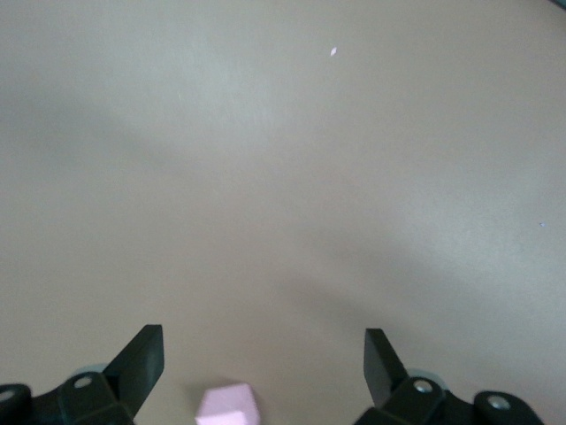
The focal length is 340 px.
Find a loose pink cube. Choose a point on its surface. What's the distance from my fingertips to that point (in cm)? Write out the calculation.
Where the fingertips would meet: pixel (264, 346), depth ≈ 16.4 cm
Loose pink cube: pixel (225, 405), depth ≈ 47.1 cm
Ahead = object depth - fingertip depth = 47.1 - 16.4 = 30.7 cm
Right of the fingertips ≈ -7.2 cm
Down from the fingertips ≈ 20.0 cm
Distance = √(ahead² + right² + down²) = √(30.7² + (-7.2)² + 20.0²) = 37.3 cm
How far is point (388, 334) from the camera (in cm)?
48.7
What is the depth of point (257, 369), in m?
0.50
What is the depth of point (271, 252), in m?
0.48
